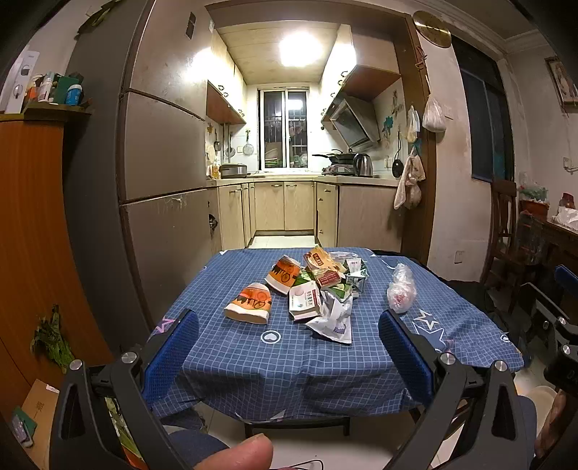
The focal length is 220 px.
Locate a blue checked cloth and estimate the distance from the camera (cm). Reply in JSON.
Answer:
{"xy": [252, 361], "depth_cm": 31.1}

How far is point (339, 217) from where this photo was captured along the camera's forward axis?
1469 mm

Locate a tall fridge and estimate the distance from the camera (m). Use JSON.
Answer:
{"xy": [162, 144], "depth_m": 0.612}

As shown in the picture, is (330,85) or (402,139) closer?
(402,139)

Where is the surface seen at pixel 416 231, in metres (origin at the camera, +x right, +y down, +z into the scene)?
(0.852, -0.099, 1.303)

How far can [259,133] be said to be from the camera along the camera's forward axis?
3072mm

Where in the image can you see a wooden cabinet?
(28, 216)

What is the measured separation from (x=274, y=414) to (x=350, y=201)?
4.419 feet

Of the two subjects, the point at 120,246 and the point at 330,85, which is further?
the point at 330,85

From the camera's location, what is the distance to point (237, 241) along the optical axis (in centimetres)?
203.0

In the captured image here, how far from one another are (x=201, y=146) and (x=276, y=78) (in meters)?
2.591

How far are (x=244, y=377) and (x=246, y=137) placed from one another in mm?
3337

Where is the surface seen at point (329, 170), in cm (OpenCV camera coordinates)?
(39.4, -72.5, 201.9)

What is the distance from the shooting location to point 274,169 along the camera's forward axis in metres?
3.272

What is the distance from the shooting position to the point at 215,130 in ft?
8.754

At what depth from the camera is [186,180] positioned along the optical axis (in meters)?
0.823

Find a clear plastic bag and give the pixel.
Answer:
(401,289)

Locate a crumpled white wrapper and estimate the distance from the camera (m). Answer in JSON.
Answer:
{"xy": [333, 319], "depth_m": 0.367}

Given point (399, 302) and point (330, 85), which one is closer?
point (399, 302)

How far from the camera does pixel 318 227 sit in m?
2.475

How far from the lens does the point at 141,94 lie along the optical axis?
43.2cm

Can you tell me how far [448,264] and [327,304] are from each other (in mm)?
1330

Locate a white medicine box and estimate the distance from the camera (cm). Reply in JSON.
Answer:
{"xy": [305, 300], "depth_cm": 45.0}
